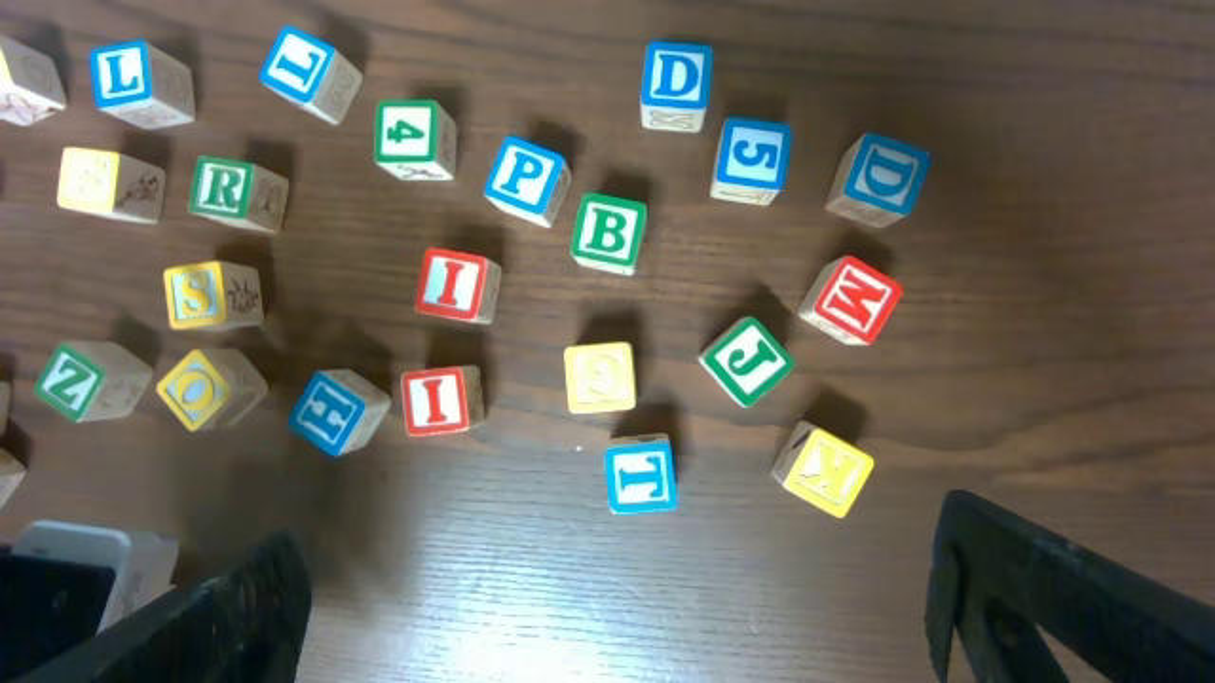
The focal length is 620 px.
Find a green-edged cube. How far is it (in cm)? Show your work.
Pixel: (610, 226)
Edge pixels: (601, 268), (616, 197)
Size in pixels = √((616 - 601)² + (268 - 197)²) = 73 px
Physical size ≈ 3.3 cm
Depth = focal length · physical size / size in pixels = 620 · 3.3 / 73 = 28.0 cm
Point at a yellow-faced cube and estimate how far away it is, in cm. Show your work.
Pixel: (600, 387)
Edge pixels: (566, 381), (632, 375)
Size in pixels = √((632 - 566)² + (381 - 375)²) = 66 px
Physical size ≈ 3.0 cm
Depth = focal length · physical size / size in pixels = 620 · 3.0 / 66 = 28.2 cm
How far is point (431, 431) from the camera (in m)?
0.28
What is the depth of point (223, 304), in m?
0.29
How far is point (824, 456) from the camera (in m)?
0.27
